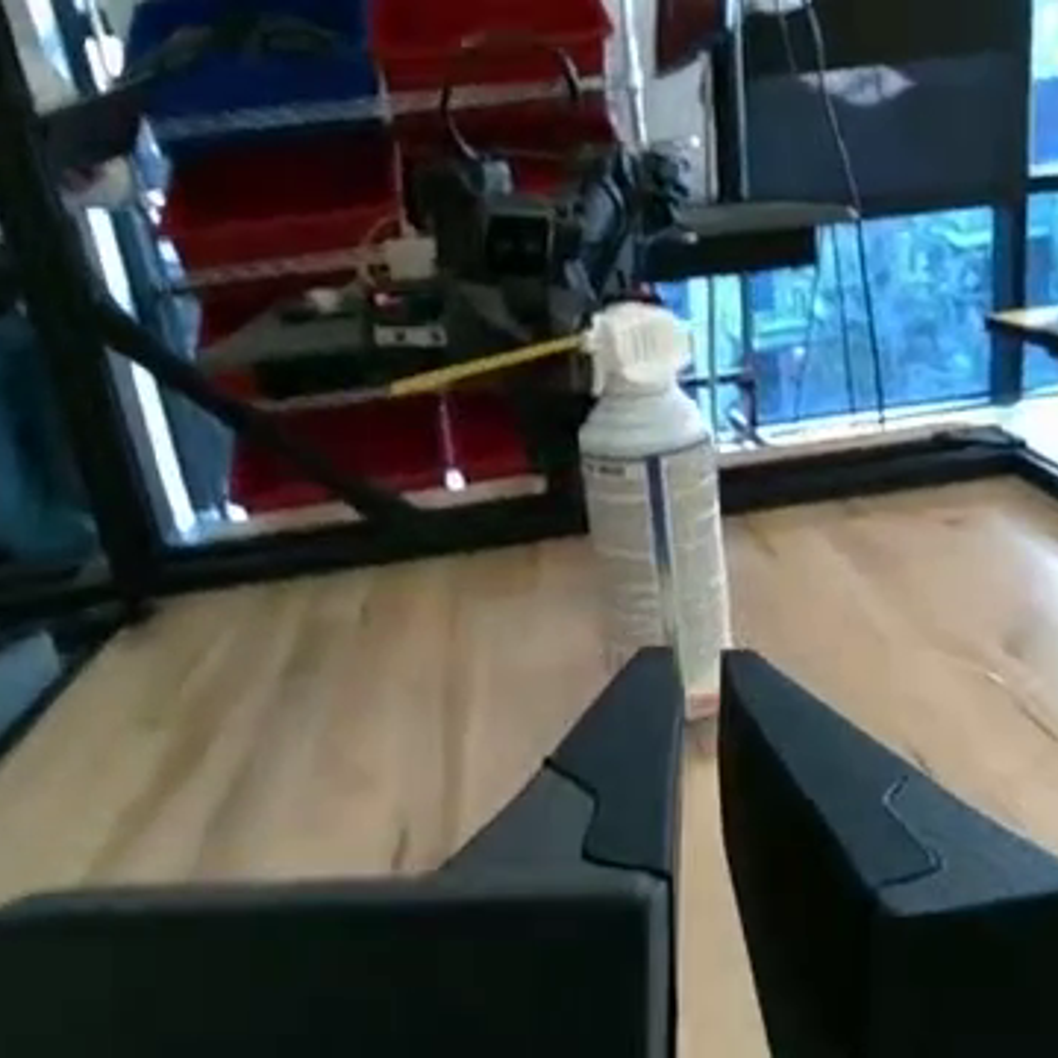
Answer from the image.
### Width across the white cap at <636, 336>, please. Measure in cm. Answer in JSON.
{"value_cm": 5.0}

